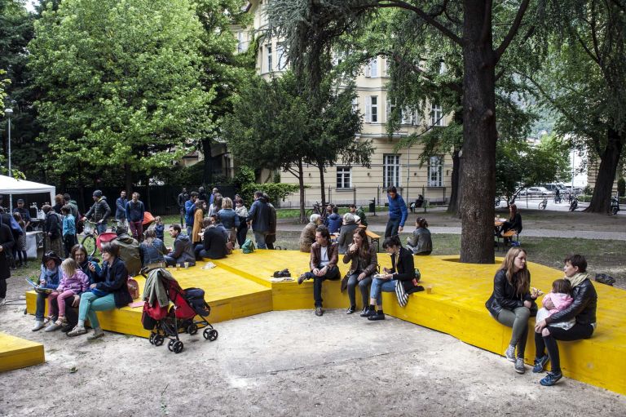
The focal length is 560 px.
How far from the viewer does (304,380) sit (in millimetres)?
6715

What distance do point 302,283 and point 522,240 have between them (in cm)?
1183

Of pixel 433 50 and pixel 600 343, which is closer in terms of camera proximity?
pixel 600 343

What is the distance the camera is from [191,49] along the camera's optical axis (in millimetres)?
34812

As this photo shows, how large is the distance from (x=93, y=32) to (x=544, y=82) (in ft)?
85.9

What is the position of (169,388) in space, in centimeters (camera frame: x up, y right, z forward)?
(-211, -168, 657)

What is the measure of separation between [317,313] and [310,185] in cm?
2980

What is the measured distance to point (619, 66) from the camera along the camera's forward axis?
540 inches

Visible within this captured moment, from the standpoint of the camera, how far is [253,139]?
25.4m

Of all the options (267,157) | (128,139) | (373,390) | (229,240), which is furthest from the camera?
(128,139)

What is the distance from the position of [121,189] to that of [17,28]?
425 inches

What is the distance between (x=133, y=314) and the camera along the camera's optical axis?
340 inches

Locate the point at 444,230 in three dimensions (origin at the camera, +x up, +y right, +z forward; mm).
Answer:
(-917, 5484, 23328)

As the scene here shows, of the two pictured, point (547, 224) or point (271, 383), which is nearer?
point (271, 383)

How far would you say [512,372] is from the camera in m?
6.87

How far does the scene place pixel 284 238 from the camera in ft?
68.9

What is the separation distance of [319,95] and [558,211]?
25405 millimetres

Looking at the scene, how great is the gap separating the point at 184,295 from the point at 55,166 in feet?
87.3

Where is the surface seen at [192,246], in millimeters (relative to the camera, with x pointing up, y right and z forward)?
(-881, -2824, 13156)

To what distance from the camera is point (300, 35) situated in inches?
508

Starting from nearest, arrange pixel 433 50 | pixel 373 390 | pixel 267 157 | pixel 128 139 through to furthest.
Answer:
1. pixel 373 390
2. pixel 433 50
3. pixel 267 157
4. pixel 128 139

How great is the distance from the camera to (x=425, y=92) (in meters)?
27.5

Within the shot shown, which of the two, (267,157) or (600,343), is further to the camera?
(267,157)
